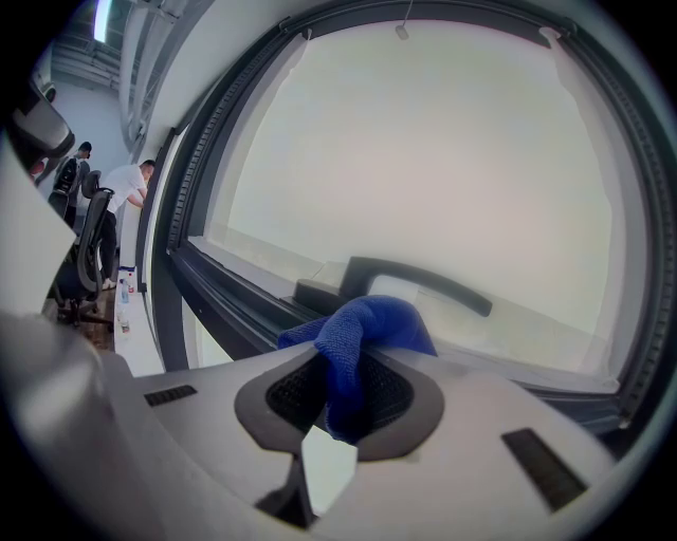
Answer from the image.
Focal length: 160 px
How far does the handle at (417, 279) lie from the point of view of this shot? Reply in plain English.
119 millimetres from the camera.

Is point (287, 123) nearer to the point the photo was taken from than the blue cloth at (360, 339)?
no

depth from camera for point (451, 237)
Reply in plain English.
Roughly 134 millimetres.

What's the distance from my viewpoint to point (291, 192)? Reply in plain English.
I'd say 212 millimetres.

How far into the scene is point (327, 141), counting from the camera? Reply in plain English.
Looks like 191 millimetres.

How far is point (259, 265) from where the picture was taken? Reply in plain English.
It's 234 millimetres away.

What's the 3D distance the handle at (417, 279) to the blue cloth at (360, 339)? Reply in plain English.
Around 67 millimetres.

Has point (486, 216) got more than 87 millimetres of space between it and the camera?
yes

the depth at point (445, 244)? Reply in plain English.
It's 136 millimetres away.

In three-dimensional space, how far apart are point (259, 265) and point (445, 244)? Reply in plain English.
Looks like 249 millimetres.

